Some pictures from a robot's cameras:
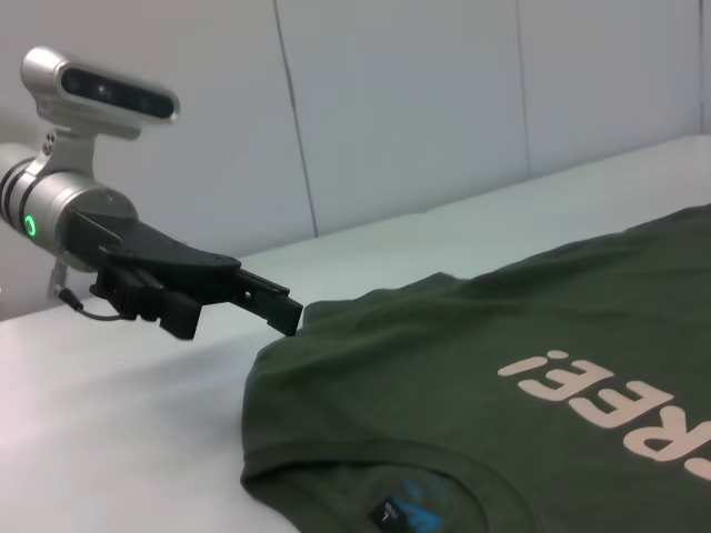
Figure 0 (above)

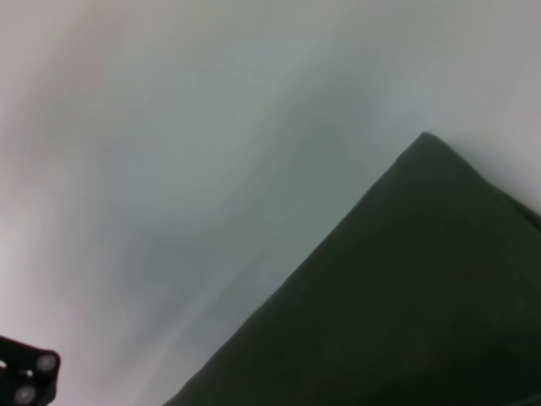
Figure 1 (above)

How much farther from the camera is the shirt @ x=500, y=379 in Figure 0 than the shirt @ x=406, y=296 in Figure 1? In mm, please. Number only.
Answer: 200
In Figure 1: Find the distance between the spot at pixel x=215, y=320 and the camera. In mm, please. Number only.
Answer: 274
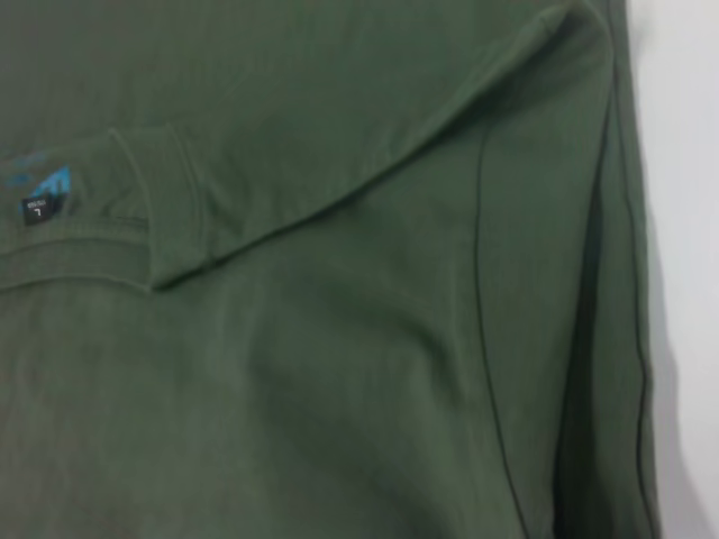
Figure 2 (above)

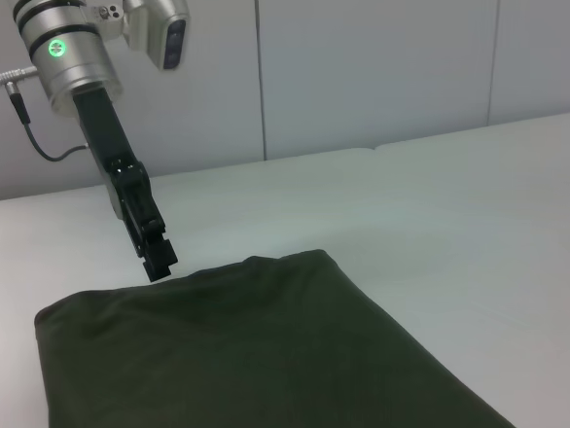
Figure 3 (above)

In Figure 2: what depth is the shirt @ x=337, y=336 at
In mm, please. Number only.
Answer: 252
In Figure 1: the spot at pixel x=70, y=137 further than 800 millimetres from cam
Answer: no
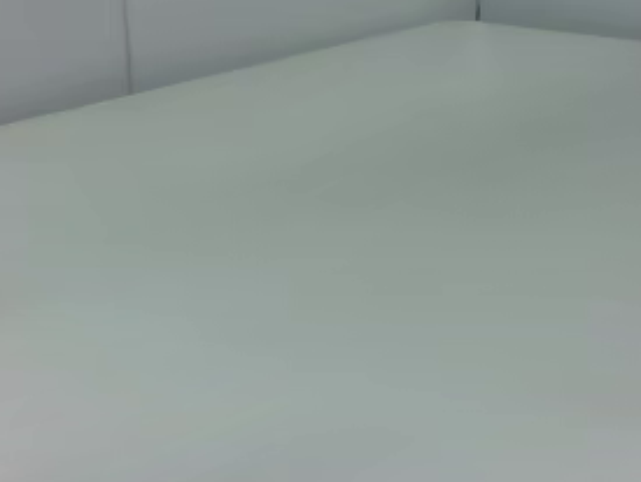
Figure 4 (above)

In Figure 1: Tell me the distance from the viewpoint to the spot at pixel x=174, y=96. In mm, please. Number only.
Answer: 307
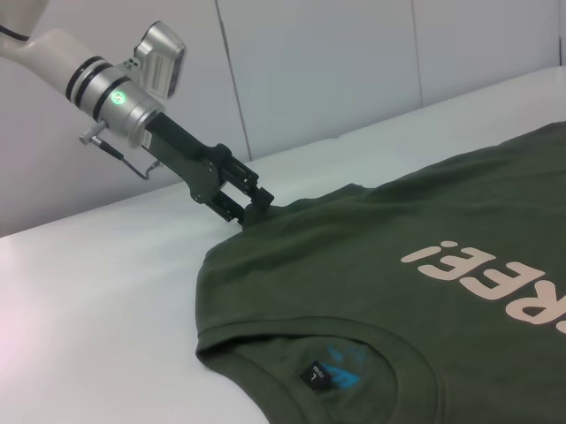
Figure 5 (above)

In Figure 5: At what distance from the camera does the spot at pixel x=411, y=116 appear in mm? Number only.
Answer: 1004
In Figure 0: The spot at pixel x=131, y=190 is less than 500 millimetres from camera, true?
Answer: no
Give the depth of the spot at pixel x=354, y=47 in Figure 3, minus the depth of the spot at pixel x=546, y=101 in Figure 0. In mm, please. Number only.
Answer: -229
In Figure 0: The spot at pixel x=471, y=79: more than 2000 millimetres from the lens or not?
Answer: no
